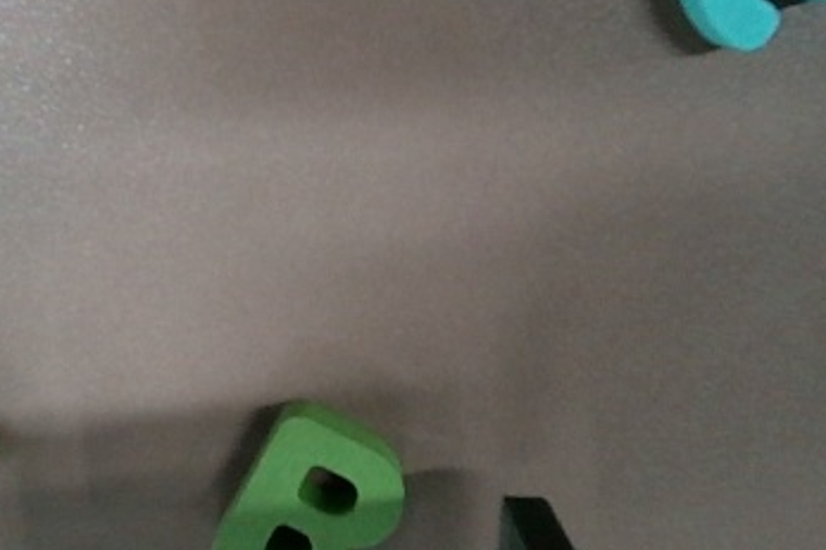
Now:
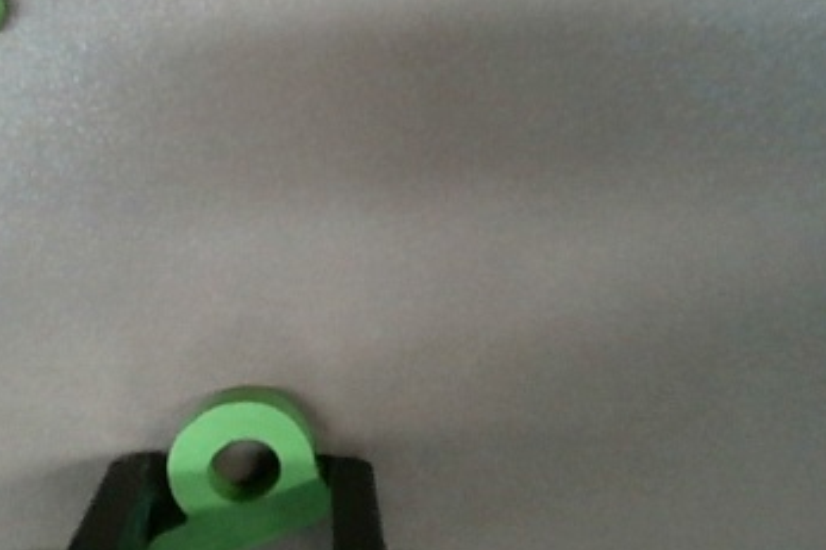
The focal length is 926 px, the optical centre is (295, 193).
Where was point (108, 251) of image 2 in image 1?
out of view
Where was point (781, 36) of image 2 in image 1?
[719, 475]
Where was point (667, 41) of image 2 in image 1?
[613, 480]
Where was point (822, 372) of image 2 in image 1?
out of view
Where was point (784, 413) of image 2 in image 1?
out of view
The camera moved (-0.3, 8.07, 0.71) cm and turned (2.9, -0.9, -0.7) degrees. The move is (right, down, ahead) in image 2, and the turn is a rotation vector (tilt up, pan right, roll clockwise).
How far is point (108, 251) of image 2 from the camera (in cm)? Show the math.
Same point in image 1: out of view, so can't triangulate
Depth by eye ≈ 15.3 cm
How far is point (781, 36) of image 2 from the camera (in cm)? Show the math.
Same point in image 1: (719, 475)
Lens distortion: small
Without the rotation = (719, 475) rotated by (-2.9, 0.9, 0.7) degrees = (740, 535)
Disparity in y = 535 - 36 = 499 px
Pixels from centre = 535 - 193 = 342 px
Depth = (focal length × move down - pixels from centre × move ahead) / disparity = (926 × 8.07 - 342 × 0.71) / 499 = (7472.82 - 242.82) / 499 = 7230 / 499 = 14.5 cm
